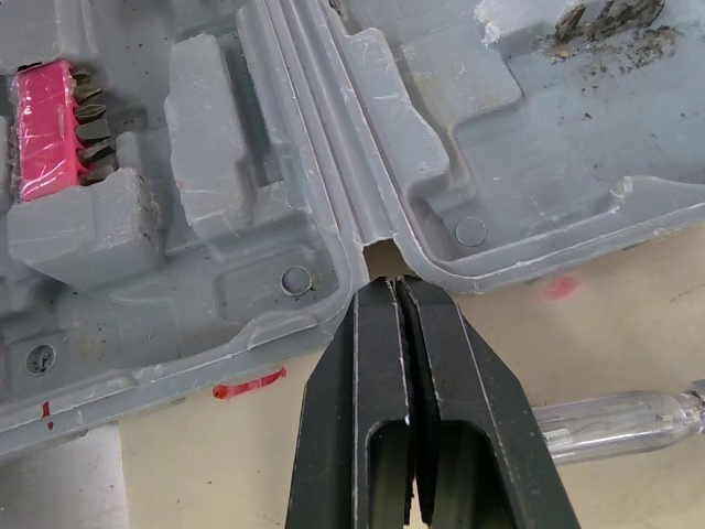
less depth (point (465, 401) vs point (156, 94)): Point (465, 401).
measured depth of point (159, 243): 115 millimetres.
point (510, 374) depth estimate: 66 millimetres.
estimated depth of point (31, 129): 119 millimetres.
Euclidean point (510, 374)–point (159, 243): 93 millimetres.
